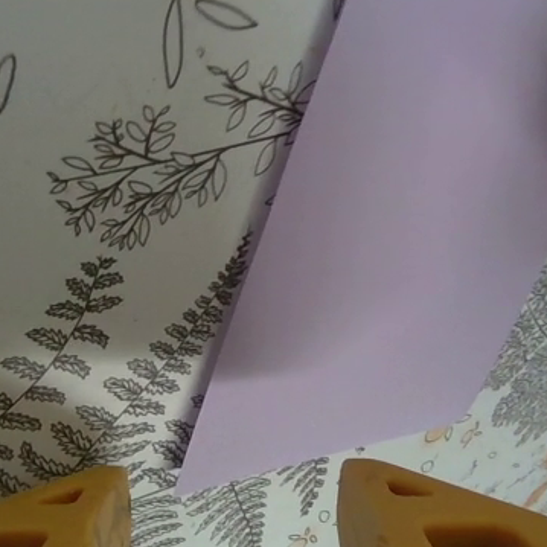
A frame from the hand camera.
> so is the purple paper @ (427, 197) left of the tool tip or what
No
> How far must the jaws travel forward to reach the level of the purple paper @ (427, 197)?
Roughly 1.4 in
